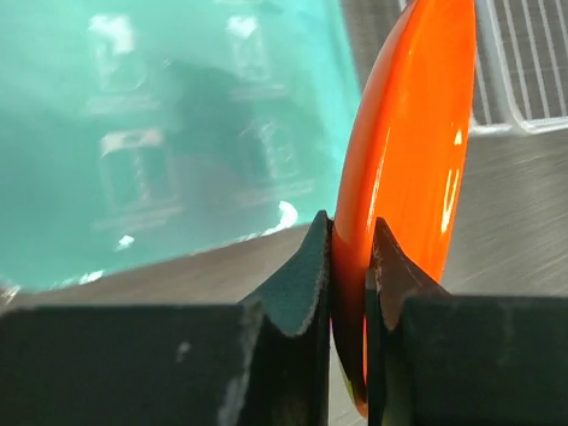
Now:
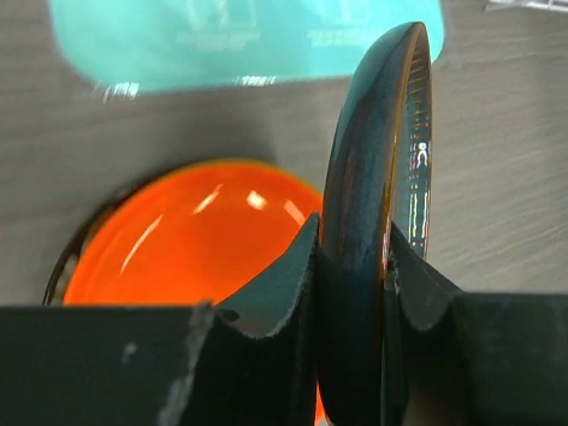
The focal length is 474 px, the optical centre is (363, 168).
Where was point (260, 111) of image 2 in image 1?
[185, 285]
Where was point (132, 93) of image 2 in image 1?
[47, 287]
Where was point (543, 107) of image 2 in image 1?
[485, 225]
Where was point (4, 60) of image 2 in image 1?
out of view
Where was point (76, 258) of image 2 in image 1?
out of view
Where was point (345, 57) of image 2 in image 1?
[274, 213]
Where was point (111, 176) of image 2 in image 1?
hidden
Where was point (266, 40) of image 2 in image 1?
[190, 211]
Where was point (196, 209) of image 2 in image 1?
hidden
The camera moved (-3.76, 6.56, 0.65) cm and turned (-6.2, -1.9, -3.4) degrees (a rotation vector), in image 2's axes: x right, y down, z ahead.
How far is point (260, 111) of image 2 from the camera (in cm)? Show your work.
In image 1: (185, 285)
Lens distortion: small
With the camera's turn undone = (185, 285) rotated by (6.2, 1.9, 3.4) degrees = (201, 221)
Parallax in y = 221 − 111 = 110 px
Pixels from centre = 221 − 168 = 53 px
Depth = (focal length × move down − pixels from centre × move ahead) ÷ parallax = (474 × 6.56 − 53 × 0.65) ÷ 110 = (3109.44 − 34.45) ÷ 110 = 3074.99 ÷ 110 = 28.0 cm
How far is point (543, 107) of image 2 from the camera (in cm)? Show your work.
In image 1: (485, 225)
Lens distortion: small
With the camera's turn undone = (485, 225) rotated by (6.2, 1.9, 3.4) degrees = (499, 181)
Parallax in y = 181 − 107 = 74 px
Pixels from centre = 181 − 168 = 13 px
Depth = (focal length × move down − pixels from centre × move ahead) ÷ parallax = (474 × 6.56 − 13 × 0.65) ÷ 74 = (3109.44 − 8.45) ÷ 74 = 3100.99 ÷ 74 = 41.9 cm
